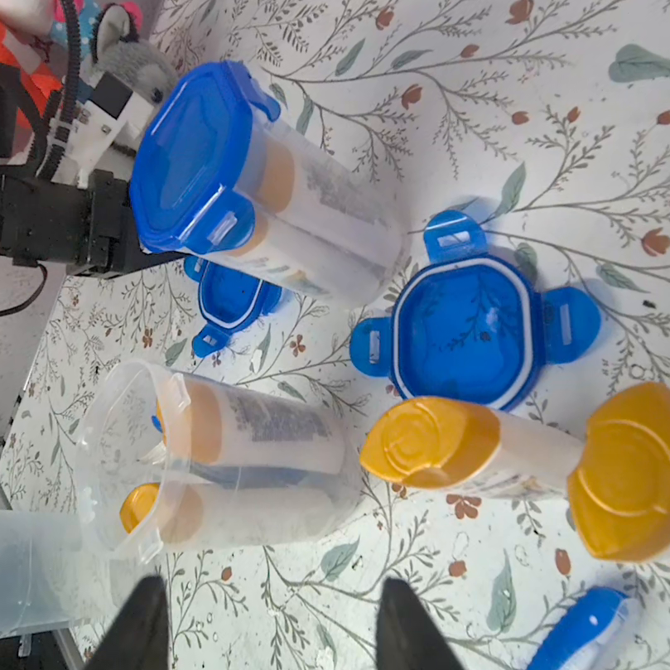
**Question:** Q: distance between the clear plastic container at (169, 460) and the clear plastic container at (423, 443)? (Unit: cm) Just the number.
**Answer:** 10.8

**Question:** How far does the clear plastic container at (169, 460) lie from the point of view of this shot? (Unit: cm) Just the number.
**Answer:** 22.8

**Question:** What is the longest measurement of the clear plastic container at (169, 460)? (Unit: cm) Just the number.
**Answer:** 15.2

